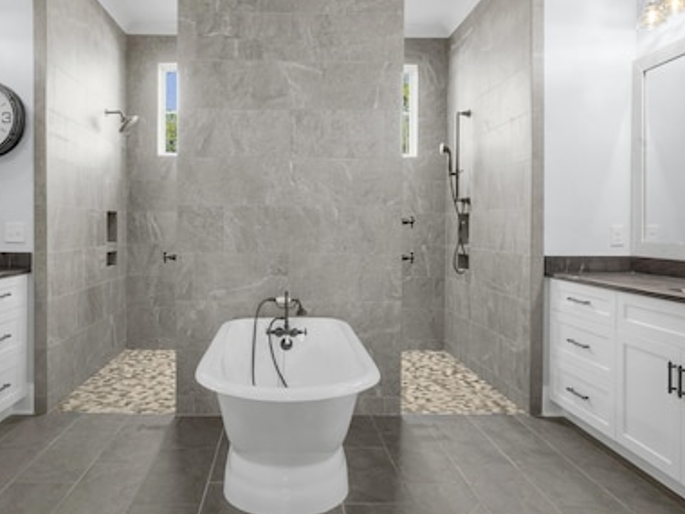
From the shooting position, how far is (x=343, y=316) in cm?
324

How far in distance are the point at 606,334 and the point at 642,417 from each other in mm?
426

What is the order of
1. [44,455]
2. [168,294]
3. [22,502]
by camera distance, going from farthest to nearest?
[168,294], [44,455], [22,502]

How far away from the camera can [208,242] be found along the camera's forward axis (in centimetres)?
317

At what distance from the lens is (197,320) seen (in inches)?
125

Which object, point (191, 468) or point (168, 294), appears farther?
point (168, 294)

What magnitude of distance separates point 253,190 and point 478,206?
188 centimetres

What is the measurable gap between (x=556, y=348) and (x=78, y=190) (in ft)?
10.9

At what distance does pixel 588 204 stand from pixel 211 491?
2.68 metres

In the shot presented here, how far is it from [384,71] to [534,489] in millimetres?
2389

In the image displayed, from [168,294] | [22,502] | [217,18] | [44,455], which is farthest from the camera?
[168,294]

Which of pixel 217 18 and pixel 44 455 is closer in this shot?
pixel 44 455

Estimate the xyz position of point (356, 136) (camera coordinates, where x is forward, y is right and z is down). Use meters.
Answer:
(3.19, 0.08, -0.75)

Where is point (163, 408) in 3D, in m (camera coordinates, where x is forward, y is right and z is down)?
(3.27, -1.14, 0.95)

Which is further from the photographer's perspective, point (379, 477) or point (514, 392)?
point (514, 392)

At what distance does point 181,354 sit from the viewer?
318cm

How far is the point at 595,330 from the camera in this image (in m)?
2.83

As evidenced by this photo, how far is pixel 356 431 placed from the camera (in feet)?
9.85

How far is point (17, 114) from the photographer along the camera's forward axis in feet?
9.74

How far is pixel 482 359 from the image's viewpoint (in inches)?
158

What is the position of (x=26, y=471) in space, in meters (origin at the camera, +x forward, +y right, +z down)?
(2.41, -1.49, 1.00)

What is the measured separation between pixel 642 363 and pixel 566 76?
1.77 m

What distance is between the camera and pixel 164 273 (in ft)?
15.6
